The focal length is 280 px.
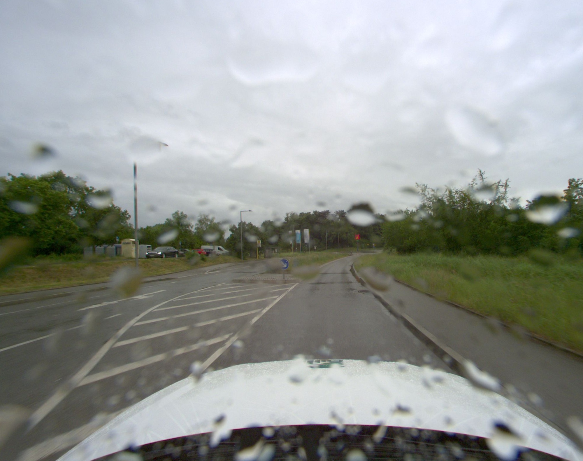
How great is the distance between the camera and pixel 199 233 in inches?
2775

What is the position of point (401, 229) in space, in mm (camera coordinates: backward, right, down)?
(-36669, 14848, -87)

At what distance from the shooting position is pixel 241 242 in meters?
49.1

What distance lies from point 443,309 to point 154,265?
2264cm

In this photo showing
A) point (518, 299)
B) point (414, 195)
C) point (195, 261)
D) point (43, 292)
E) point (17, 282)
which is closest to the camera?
point (518, 299)

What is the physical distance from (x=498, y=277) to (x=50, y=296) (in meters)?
15.5

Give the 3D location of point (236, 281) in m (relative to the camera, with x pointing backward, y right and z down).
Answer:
(-15.32, -2.88, 2.76)

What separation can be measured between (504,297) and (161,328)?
718 centimetres

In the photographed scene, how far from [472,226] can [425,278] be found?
1881 centimetres

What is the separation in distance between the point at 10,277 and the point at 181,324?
11.9 meters

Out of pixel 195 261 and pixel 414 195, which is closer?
pixel 414 195

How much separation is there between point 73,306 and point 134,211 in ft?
33.9

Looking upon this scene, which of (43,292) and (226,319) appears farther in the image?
(43,292)

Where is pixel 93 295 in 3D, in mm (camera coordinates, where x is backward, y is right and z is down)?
(-11289, -7415, 2479)

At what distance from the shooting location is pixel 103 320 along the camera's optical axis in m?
6.77

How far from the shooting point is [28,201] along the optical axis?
2333cm

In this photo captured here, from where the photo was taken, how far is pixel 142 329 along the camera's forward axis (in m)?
5.83

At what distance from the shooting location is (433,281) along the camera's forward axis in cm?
907

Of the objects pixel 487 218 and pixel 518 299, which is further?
pixel 487 218

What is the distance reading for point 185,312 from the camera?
24.3 ft

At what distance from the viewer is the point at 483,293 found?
5880 mm

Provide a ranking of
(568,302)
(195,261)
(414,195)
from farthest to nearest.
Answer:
(195,261)
(414,195)
(568,302)

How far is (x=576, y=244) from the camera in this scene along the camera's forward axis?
14.1 m
